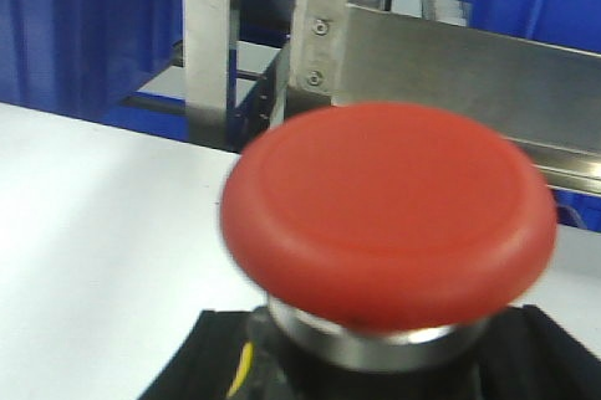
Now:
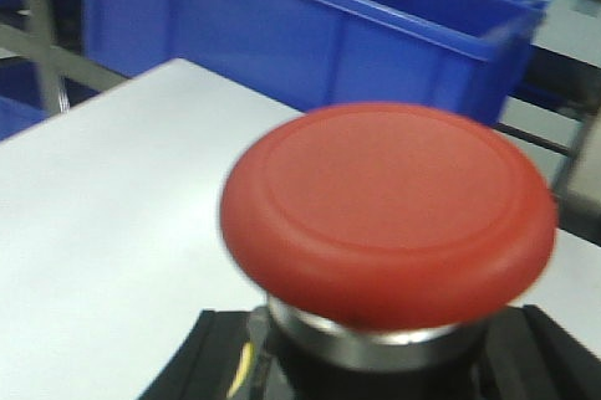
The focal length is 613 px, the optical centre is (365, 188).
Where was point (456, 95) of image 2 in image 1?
[46, 28]
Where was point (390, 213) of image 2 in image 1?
moved
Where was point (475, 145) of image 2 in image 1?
moved
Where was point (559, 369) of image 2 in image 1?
on the gripper
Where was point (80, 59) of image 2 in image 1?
out of view
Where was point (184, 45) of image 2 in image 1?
out of view
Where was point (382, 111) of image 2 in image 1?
moved
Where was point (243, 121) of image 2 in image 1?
out of view
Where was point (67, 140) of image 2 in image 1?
out of view
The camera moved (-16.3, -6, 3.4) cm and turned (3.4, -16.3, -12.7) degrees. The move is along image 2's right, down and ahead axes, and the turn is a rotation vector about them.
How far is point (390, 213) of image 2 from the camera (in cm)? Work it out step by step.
In image 1: it moved, so can't triangulate
Depth by eye ~ 7.8 cm
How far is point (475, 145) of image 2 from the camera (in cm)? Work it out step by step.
In image 1: it moved, so can't triangulate
Depth by eye ~ 9.2 cm
